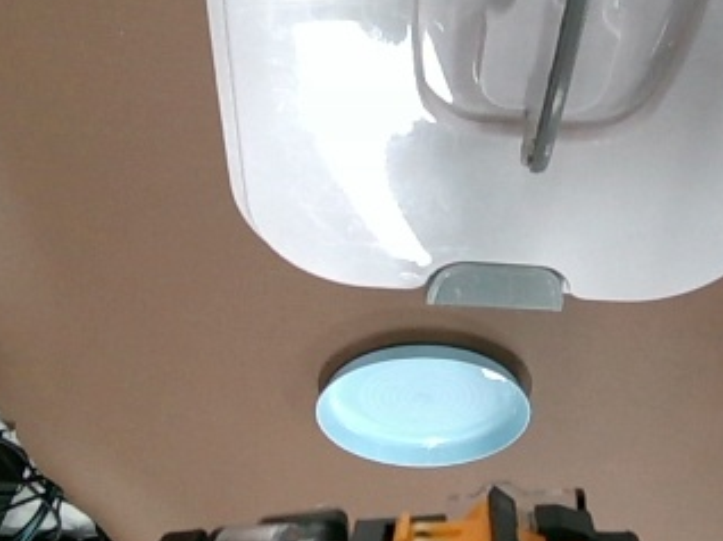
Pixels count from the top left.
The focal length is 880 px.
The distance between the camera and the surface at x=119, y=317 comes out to 28 in.
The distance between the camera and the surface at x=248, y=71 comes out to 13 in.
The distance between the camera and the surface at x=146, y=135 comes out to 22 in.
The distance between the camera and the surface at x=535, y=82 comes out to 12 in.
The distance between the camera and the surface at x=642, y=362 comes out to 28 in.
